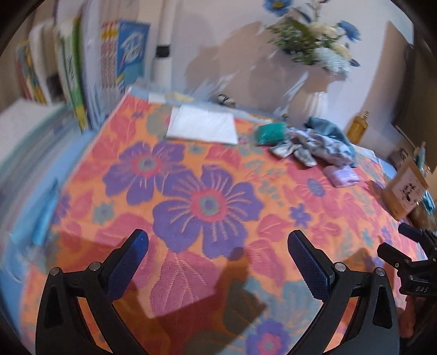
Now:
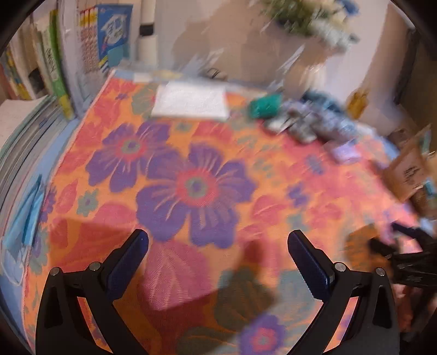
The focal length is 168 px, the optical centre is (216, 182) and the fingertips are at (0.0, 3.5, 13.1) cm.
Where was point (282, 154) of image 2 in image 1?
[285, 178]
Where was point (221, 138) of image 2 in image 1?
[231, 162]
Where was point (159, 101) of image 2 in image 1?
[173, 123]
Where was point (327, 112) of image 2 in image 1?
[327, 138]
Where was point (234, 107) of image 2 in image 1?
[242, 133]
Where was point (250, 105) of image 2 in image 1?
[256, 131]
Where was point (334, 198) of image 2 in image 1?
[333, 217]
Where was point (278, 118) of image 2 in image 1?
[282, 145]
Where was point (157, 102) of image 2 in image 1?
[171, 124]
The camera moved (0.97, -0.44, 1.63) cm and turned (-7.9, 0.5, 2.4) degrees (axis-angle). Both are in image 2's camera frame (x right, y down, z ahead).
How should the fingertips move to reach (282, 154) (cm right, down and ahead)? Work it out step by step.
Same point in image 1: (285, 178)
Lens distortion: small
With the camera's turn undone = (285, 178) rotated by (7.9, -0.5, -2.4) degrees = (284, 152)
Parallax in x = 284 − 282 = 2 px, too small to triangulate
Depth ≈ 20.1 cm
Right of the camera ≈ 8.4 cm
Down from the camera ≈ -3.5 cm
From the fingertips = (right, down, depth) − fingertips = (8.4, -3.5, 20.1) − (0.0, 3.5, 13.1) = (8.4, -7.0, 7.0) cm
Is that point where the fingertips would close? no
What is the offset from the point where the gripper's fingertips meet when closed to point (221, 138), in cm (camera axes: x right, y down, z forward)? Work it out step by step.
Same point in image 1: (231, 162)
Lens distortion: small
With the camera's turn undone = (231, 162) rotated by (7.9, -0.5, -2.4) degrees = (229, 137)
Parallax in x = 229 − 221 = 8 px, too small to triangulate
Depth ≈ 19.8 cm
Right of the camera = (x − centre x) × depth ÷ focal length = (221 − 216) × 19.8 ÷ 168 = 0.6 cm
Down from the camera = (y − centre y) × depth ÷ focal length = (138 − 182) × 19.8 ÷ 168 = -5.2 cm
From the fingertips = (right, down, depth) − fingertips = (0.6, -5.2, 19.8) − (0.0, 3.5, 13.1) = (0.6, -8.7, 6.7) cm
Is that point where the fingertips would close? no
